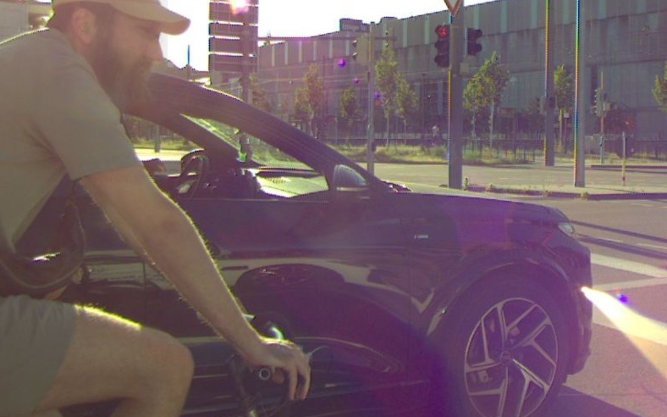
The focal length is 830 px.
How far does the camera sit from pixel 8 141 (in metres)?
1.54

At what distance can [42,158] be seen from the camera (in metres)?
1.91

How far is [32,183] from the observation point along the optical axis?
1.87m

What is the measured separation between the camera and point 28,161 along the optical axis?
5.60 feet
